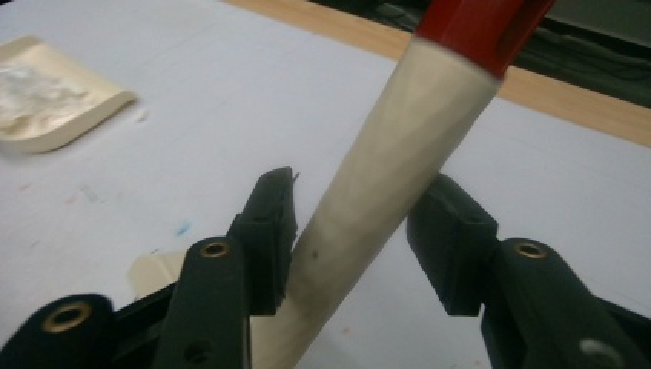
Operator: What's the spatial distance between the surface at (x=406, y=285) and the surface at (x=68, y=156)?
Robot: 288 millimetres
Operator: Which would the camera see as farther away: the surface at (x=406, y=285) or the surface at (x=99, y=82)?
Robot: The surface at (x=99, y=82)
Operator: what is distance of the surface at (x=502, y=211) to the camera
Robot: 241 millimetres
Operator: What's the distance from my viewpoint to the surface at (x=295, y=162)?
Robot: 272 millimetres
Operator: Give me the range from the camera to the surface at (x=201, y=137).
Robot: 289 millimetres
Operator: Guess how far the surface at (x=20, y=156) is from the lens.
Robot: 278 millimetres
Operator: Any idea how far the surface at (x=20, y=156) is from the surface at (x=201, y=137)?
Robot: 150 millimetres
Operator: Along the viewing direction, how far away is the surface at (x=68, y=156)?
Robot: 278 millimetres
